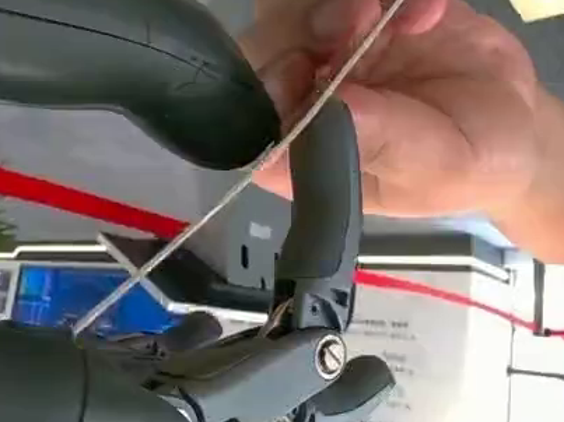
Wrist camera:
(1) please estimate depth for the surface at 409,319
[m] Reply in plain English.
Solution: The range from the camera to the surface at 409,319 is 4.80 metres.
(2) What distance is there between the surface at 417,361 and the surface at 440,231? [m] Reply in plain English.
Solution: The real-world distance between the surface at 417,361 and the surface at 440,231 is approximately 1.07 metres.
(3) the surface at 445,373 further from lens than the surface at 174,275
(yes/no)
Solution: yes
